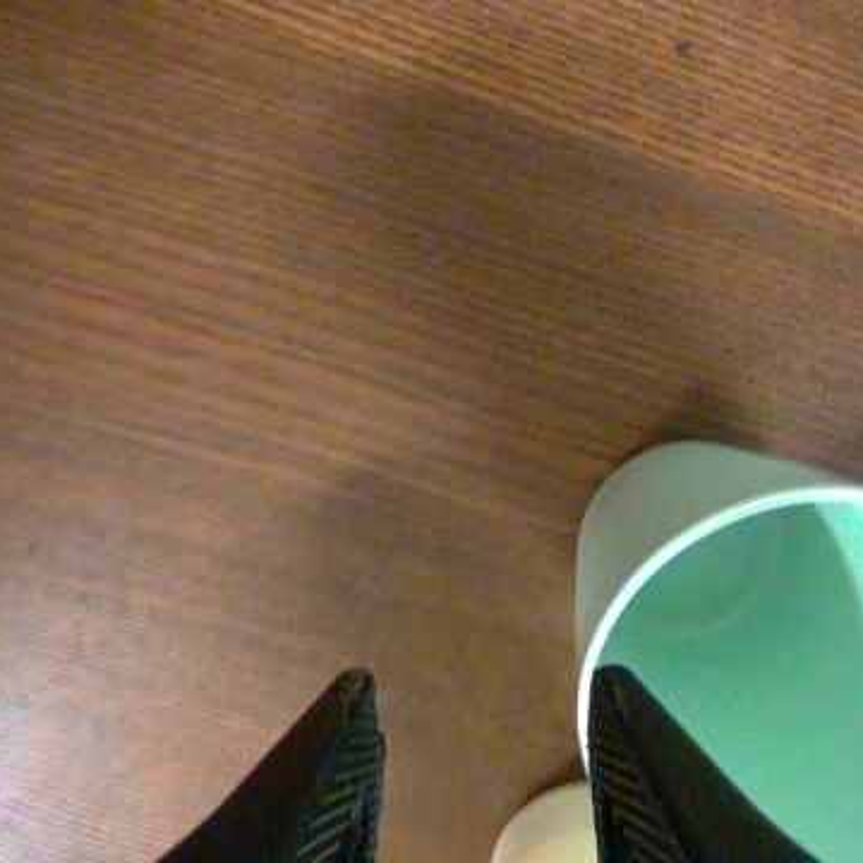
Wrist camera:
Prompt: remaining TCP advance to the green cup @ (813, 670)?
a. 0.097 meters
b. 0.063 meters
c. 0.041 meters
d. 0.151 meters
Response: b

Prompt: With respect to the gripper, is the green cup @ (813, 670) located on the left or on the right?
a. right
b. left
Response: a

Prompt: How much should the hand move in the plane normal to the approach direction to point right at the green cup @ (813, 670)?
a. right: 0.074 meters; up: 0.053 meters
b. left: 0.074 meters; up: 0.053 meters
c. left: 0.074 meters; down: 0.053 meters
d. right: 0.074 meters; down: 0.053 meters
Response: d

